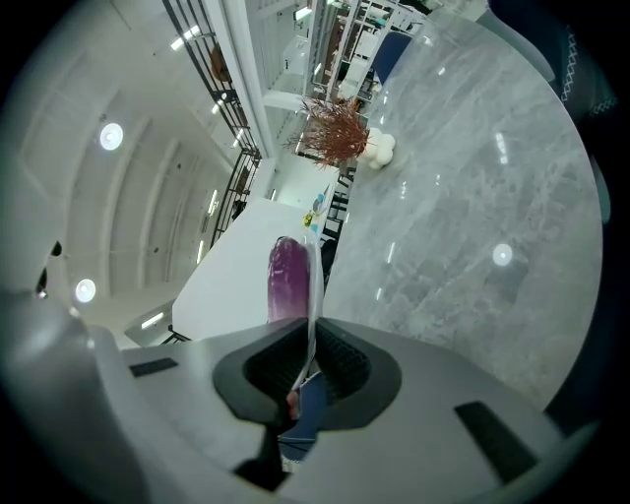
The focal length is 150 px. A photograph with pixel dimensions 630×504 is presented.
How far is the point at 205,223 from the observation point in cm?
632.8

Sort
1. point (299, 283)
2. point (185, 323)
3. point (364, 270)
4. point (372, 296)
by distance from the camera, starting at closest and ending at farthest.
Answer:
point (299, 283), point (372, 296), point (364, 270), point (185, 323)

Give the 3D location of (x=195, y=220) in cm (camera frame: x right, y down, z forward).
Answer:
(-543.2, -131.6, 572.9)

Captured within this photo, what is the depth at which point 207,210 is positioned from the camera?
624.9 cm

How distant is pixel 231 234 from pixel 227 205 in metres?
2.38

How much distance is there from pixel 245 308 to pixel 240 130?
5.03 m

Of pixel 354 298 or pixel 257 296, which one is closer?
pixel 354 298

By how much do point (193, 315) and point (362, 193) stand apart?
4.52m

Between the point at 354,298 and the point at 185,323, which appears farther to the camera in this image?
the point at 185,323

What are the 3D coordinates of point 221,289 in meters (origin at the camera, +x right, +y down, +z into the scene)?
(-2.110, 0.931, 3.054)

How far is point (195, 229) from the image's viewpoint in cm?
587.9

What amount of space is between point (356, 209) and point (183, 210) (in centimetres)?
711.8

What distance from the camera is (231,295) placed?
3068mm

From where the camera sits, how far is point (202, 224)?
622.6 centimetres

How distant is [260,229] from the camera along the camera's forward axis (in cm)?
312.2

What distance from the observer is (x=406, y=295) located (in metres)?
0.20

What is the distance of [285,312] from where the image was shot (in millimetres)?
131

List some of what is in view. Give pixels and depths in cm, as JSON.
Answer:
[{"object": "eggplant", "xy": [286, 280], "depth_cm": 13.6}]
